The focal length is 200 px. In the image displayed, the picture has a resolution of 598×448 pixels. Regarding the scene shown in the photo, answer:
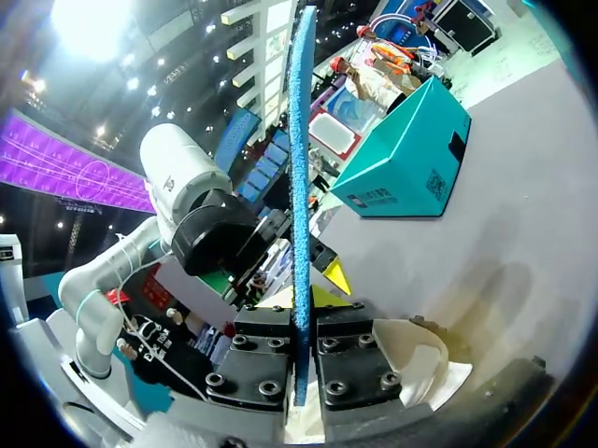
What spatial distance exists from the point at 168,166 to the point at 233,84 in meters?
7.647

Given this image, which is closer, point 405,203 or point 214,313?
point 405,203

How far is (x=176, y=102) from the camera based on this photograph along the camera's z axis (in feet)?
14.516

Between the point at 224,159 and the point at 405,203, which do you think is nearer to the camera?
the point at 405,203

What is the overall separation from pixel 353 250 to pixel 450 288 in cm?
34.9

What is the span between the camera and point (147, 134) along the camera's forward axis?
243mm

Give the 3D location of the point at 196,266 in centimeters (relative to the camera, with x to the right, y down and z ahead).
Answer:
(-9.4, 4.5, 15.2)

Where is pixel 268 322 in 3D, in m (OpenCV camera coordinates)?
(-0.014, 0.044, 0.072)

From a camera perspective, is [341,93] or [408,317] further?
[341,93]

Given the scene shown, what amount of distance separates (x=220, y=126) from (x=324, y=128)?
4.296m

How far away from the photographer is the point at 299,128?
7.1 centimetres

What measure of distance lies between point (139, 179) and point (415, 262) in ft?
24.723

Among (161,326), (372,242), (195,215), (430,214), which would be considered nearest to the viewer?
(195,215)

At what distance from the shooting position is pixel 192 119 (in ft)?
18.246

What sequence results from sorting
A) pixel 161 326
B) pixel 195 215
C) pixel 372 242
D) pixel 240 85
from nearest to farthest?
1. pixel 195 215
2. pixel 372 242
3. pixel 161 326
4. pixel 240 85

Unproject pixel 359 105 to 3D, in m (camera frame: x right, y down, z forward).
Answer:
(2.325, -4.586, 7.138)

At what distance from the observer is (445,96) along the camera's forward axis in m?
0.296

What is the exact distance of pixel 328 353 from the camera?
6.1 centimetres

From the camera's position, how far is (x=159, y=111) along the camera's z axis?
413.2 centimetres

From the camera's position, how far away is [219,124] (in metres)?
6.762

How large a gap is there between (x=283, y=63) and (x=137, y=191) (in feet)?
24.879

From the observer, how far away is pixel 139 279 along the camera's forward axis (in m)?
4.168

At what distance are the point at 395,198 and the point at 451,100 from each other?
0.285 m
